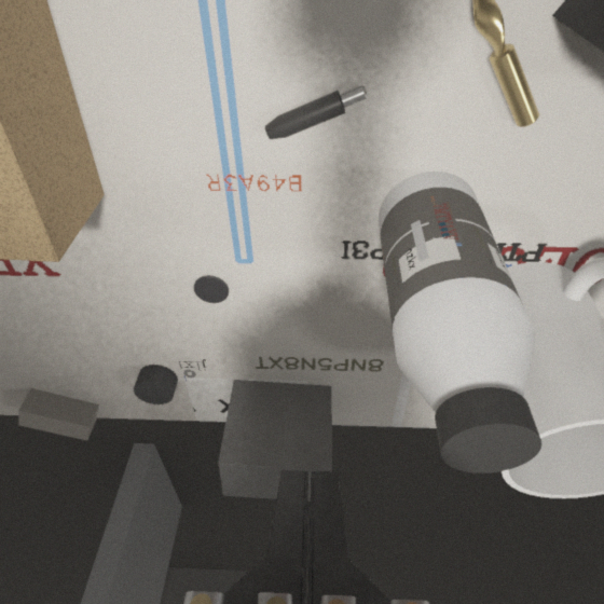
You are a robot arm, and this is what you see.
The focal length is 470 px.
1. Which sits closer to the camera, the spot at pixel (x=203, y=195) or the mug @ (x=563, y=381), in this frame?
mug @ (x=563, y=381)
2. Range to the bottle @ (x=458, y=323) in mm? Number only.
157
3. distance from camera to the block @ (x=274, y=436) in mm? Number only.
313
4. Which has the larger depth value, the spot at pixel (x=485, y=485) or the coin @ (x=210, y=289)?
spot at pixel (x=485, y=485)
